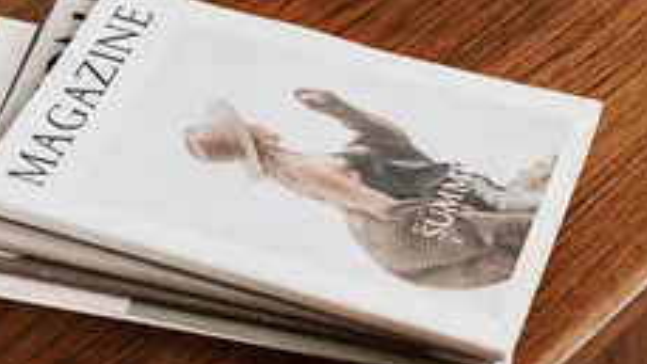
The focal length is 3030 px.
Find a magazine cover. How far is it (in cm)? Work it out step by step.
Location: (295, 167)
Opposite edges: (24, 111), (560, 218)
Span in pixels = √((560 − 24)² + (218 − 111)²) = 547 px
Real span ≈ 25.6 cm
Distance from the camera = focal length × real span ÷ span in pixels = 3030 × 25.6 ÷ 547 = 141.8 cm
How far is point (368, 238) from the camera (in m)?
1.372
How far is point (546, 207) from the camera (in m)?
1.401
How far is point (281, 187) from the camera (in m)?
1.401
